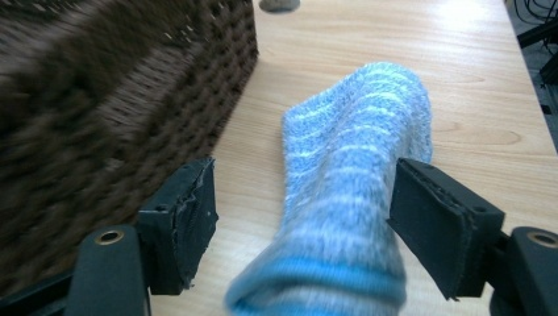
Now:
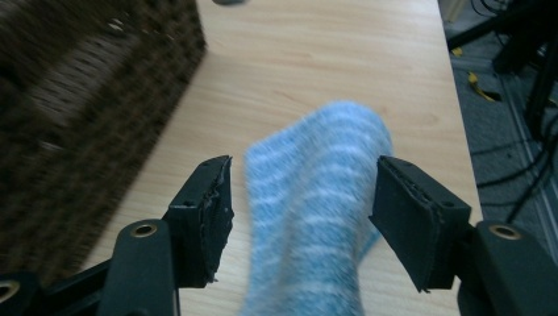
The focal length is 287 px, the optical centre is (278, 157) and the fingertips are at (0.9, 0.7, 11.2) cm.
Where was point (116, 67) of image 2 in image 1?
[179, 76]
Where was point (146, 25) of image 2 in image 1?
[209, 32]
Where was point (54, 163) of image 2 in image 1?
[116, 181]
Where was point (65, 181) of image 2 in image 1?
[125, 198]
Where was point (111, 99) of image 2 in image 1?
[172, 110]
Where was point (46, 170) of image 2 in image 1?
[109, 188]
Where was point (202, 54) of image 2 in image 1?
[254, 63]
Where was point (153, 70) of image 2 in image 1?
[211, 79]
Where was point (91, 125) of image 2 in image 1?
[152, 139]
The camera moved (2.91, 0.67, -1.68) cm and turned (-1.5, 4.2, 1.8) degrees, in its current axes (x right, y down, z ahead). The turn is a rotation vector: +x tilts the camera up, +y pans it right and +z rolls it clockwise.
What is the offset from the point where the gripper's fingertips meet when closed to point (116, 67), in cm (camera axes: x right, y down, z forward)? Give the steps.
Same point in image 1: (179, 76)
Lens distortion: small
Corrected for the turn = (179, 76) rotated by (1.5, -4.2, -1.8) degrees = (151, 69)
Shift in x = 151 - 116 = 35 px
Pixels from centre = 151 - 278 = -127 px
Depth = (focal length × move right - pixels from centre × move ahead) / shift = (287 × 2.91 - (-127) × (-1.68)) / 35 = (835.17 - 213.36) / 35 = 621.81 / 35 = 17.8 cm
Right of the camera = (x - centre x) × depth / focal length = (116 - 278) × 17.8 / 287 = -10.0 cm
Down from the camera = (y - centre y) × depth / focal length = (67 - 157) × 17.8 / 287 = -5.6 cm
Offset = (right, down, depth) - fingertips = (-10.0, -5.6, 17.8) - (0.9, 0.7, 11.2) = (-10.9, -6.3, 6.6) cm
Would the fingertips close on that exact spot? no
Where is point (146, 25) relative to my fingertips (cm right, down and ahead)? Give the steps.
Same point in image 1: (209, 32)
Lens distortion: small
Corrected for the turn = (209, 32) rotated by (1.5, -4.2, -1.8) degrees = (181, 23)
Shift in x = 181 - 146 = 35 px
Pixels from centre = 181 - 278 = -97 px
Depth = (focal length × move right - pixels from centre × move ahead) / shift = (287 × 2.91 - (-97) × (-1.68)) / 35 = (835.17 - 162.96) / 35 = 672.21 / 35 = 19.2 cm
Right of the camera = (x - centre x) × depth / focal length = (146 - 278) × 19.2 / 287 = -8.8 cm
Down from the camera = (y - centre y) × depth / focal length = (25 - 157) × 19.2 / 287 = -8.8 cm
Offset = (right, down, depth) - fingertips = (-8.8, -8.8, 19.2) - (0.9, 0.7, 11.2) = (-9.7, -9.5, 8.0) cm
Would the fingertips close on that exact spot? no
